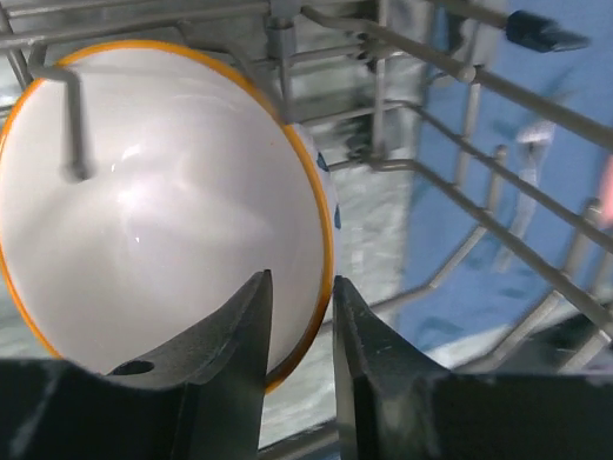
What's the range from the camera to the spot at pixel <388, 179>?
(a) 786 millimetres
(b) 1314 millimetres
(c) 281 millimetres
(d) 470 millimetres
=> c
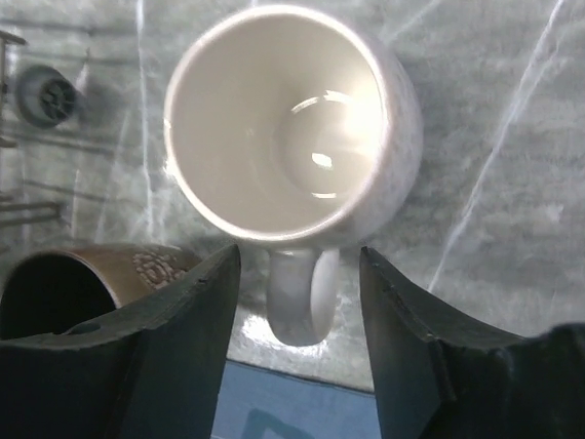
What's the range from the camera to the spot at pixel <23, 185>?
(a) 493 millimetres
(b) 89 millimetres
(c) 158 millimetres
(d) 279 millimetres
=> d
